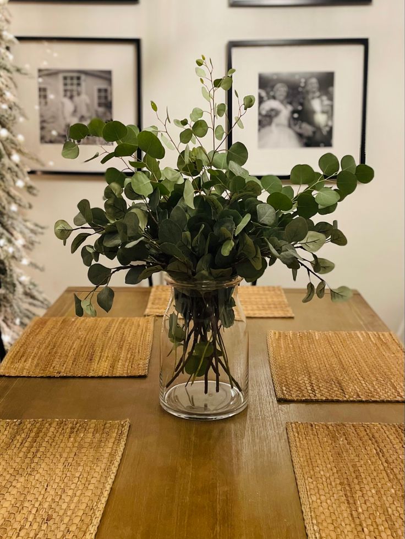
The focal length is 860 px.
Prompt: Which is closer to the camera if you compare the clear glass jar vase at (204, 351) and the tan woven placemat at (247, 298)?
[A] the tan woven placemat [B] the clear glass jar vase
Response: [B]

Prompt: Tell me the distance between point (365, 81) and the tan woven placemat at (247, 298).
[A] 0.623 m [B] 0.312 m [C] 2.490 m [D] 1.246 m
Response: [D]

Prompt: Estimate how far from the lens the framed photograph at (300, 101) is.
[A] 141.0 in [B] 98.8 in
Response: [A]

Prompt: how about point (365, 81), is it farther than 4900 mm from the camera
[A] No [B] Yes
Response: [A]

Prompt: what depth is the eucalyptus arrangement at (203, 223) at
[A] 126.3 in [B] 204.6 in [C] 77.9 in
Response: [C]

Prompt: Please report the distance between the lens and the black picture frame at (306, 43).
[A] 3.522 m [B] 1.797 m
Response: [A]

